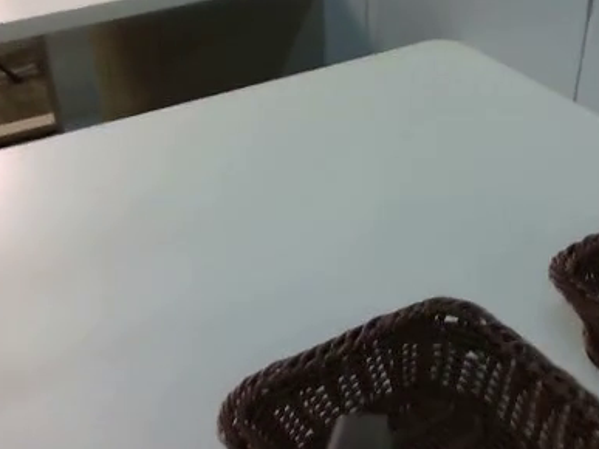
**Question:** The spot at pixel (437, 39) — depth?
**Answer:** Around 115.4 cm.

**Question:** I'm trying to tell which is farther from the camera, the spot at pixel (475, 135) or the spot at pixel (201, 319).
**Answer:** The spot at pixel (475, 135).

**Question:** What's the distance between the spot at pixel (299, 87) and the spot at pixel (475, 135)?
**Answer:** Around 20.7 cm.

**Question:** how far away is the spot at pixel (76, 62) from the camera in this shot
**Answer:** Around 130.7 cm.

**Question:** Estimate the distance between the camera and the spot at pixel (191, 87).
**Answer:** Around 173.3 cm.

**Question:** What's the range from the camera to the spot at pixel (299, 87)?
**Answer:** Around 101.9 cm.

